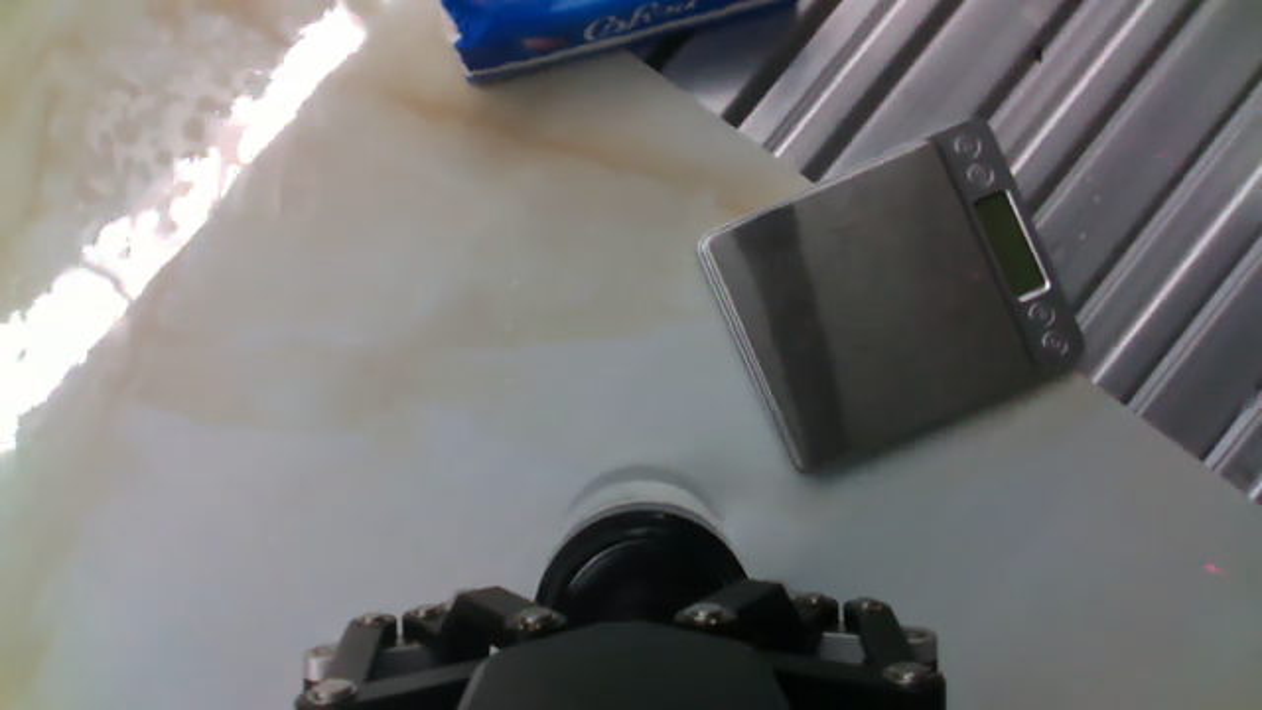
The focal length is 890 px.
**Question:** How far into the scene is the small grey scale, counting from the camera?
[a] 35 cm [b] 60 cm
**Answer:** [a]

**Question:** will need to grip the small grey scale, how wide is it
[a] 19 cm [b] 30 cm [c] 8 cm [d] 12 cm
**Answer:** [d]

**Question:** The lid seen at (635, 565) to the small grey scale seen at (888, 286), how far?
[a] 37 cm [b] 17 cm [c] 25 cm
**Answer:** [b]

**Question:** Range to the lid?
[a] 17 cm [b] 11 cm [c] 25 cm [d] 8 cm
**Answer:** [c]

